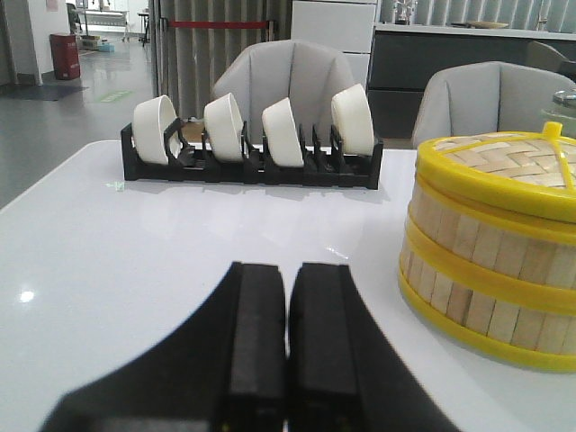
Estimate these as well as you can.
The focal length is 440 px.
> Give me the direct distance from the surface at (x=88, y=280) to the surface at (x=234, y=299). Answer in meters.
0.394 meters
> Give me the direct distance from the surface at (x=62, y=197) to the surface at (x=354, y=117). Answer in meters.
0.439 meters
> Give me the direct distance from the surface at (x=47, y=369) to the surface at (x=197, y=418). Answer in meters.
0.331 meters
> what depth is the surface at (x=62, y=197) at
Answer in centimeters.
61.9 centimeters
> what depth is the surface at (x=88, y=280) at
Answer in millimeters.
438 millimeters
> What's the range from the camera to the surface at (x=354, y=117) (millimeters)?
685 millimeters
